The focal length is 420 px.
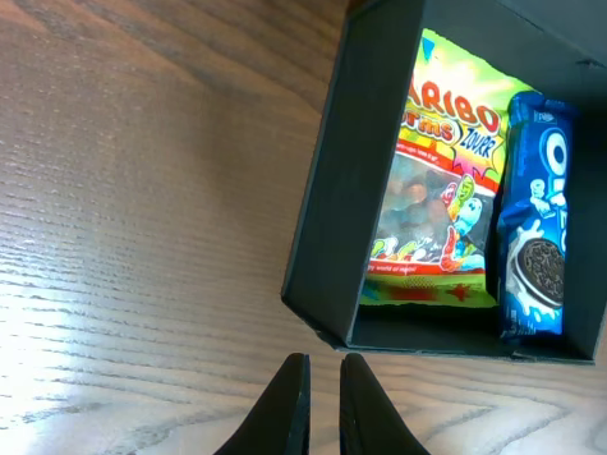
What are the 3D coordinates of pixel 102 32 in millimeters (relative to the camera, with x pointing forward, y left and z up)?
(209, 99, 97)

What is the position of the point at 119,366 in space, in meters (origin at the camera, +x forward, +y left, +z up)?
(0.233, 0.101, -0.077)

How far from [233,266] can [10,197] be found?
11.5 centimetres

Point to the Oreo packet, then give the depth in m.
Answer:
[534, 234], 0.278 m

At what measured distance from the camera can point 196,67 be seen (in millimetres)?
227

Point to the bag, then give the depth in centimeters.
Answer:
[435,189], 27.0 centimeters

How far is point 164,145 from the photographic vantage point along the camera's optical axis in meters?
0.226

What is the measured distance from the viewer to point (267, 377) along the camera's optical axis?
0.267 m

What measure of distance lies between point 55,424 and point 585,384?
447mm

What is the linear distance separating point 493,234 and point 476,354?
0.364 feet

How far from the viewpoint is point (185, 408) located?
0.250 metres

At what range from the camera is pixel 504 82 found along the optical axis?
0.907ft

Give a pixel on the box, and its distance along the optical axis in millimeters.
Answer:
[332, 189], 234 millimeters

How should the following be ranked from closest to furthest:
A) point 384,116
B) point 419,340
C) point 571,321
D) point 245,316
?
point 384,116, point 419,340, point 245,316, point 571,321

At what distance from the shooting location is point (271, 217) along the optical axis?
0.254 meters

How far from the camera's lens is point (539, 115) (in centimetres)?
28.6

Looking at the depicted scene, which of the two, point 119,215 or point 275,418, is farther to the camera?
point 119,215

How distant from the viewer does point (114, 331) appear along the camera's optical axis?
0.230 meters

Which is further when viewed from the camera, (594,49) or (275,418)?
(594,49)

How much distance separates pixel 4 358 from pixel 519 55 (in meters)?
0.328
